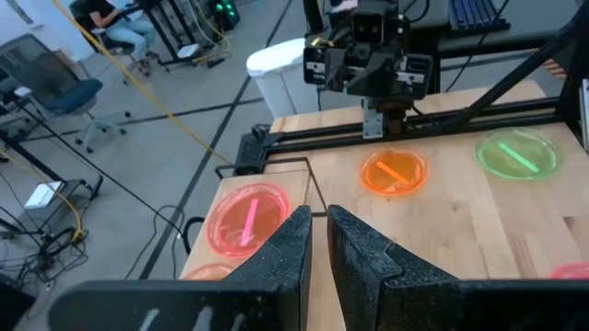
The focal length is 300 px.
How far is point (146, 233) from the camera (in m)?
2.154
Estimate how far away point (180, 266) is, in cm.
184.1
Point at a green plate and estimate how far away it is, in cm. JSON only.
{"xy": [518, 155], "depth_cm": 62.8}
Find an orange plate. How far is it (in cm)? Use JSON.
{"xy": [393, 170], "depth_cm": 70.4}
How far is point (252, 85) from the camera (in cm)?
323.9
